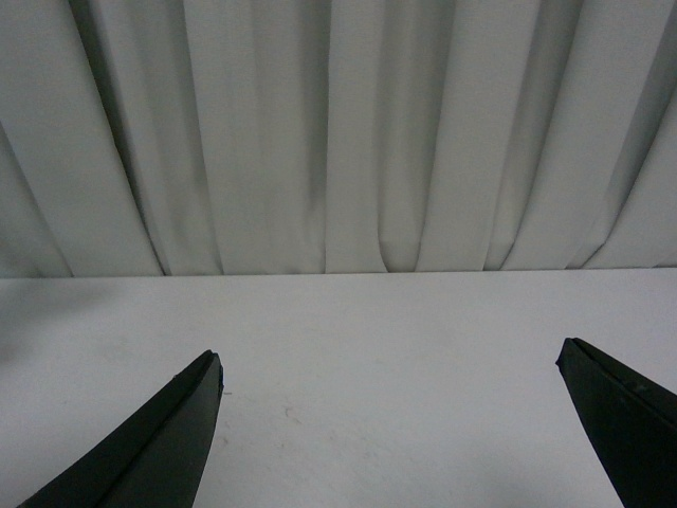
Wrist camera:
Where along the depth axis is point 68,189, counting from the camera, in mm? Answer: Approx. 480 millimetres
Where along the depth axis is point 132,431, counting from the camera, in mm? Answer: Approx. 72 millimetres
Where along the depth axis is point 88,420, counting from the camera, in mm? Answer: Approx. 385 millimetres
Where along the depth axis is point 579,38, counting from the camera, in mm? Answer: Approx. 421 millimetres
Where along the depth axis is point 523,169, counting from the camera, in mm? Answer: Approx. 514 millimetres
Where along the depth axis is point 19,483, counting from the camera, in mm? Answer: Approx. 336 millimetres
